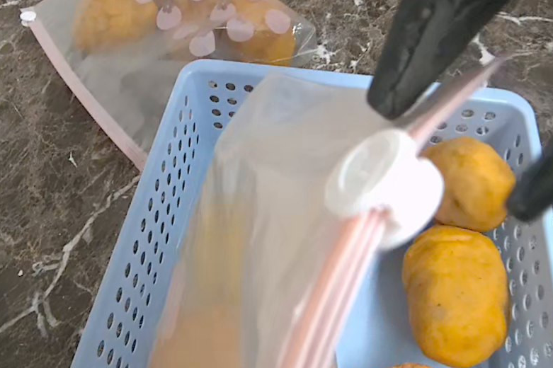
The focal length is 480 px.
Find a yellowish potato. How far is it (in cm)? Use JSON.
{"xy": [452, 260], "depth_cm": 29.5}
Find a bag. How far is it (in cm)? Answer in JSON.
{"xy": [169, 7], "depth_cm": 45.7}
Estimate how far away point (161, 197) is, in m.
0.34
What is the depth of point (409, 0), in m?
0.09
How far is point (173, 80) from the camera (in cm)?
41.3
